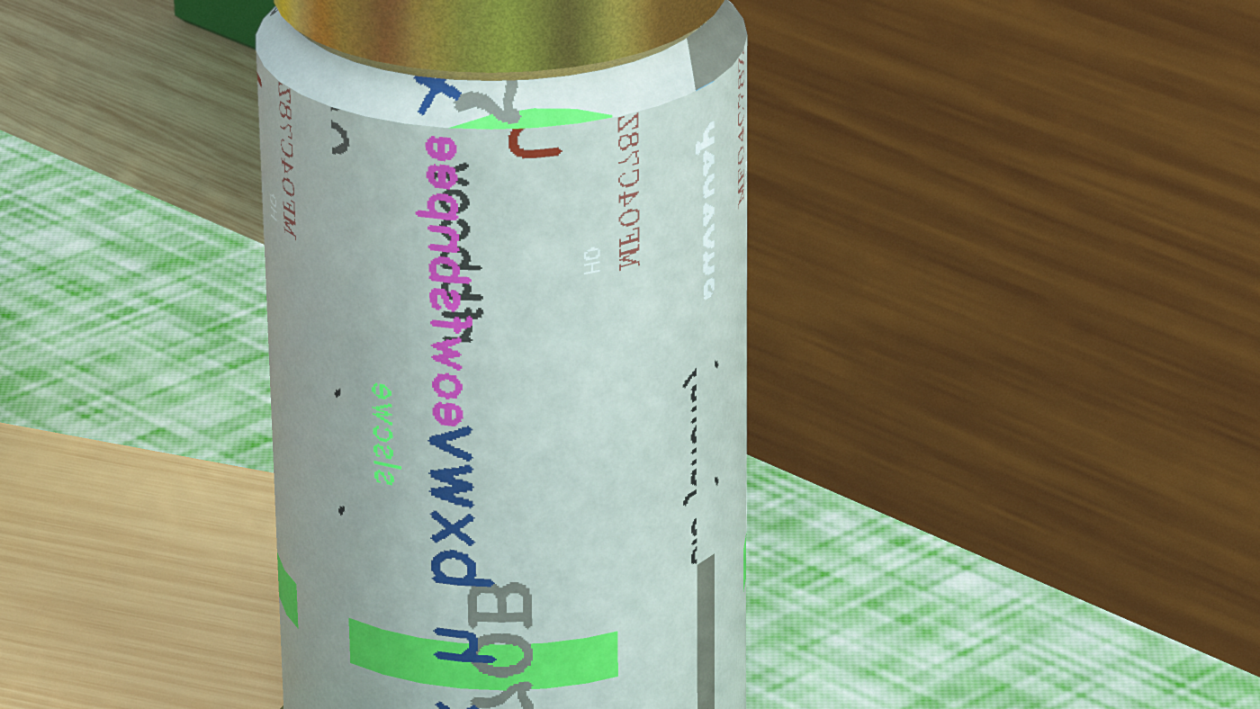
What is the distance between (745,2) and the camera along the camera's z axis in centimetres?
123.8

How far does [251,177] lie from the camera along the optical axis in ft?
8.885

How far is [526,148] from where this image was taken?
2.254 feet

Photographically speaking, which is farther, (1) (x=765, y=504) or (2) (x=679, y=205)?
(1) (x=765, y=504)

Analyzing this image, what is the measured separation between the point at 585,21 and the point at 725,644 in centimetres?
10.5

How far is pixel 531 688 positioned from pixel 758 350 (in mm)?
555

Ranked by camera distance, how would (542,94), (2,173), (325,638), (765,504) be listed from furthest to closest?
1. (2,173)
2. (765,504)
3. (325,638)
4. (542,94)

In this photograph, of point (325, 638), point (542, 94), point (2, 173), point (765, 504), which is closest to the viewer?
point (542, 94)

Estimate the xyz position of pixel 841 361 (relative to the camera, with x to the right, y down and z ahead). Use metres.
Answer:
(0.051, 0.002, 1.253)

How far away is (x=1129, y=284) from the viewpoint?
3.851 ft

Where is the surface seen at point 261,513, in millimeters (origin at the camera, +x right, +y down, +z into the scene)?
(-60, 26, 840)

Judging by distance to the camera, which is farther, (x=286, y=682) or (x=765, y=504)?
(x=765, y=504)

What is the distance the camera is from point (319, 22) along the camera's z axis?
69.4 centimetres

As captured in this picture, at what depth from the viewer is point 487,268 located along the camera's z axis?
27.34 inches

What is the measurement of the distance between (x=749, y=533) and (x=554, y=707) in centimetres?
11.7

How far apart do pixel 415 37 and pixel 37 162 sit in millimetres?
304

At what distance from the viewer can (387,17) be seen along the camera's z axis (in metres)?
0.686

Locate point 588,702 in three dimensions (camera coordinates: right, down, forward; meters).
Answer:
(-0.006, 0.049, 0.725)

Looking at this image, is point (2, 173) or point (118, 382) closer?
point (118, 382)

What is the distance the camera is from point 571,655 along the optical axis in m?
0.721

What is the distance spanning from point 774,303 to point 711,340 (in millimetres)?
548

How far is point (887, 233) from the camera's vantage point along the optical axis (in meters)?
1.227

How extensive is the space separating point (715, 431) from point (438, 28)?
0.252 feet
